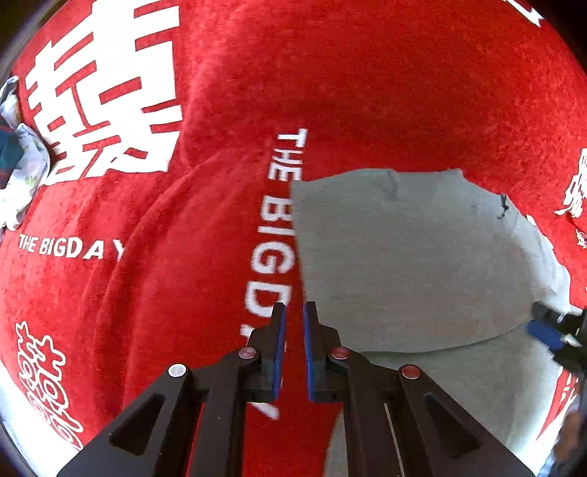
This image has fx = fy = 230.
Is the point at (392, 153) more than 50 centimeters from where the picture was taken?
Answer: no
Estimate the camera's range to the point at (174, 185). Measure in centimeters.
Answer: approximately 24.8 centimeters
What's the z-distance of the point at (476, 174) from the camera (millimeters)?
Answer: approximately 240 millimeters
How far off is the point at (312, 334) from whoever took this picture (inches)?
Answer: approximately 3.8 inches
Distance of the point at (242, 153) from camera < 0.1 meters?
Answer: no
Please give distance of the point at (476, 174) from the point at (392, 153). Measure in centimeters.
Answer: approximately 14.4 centimeters
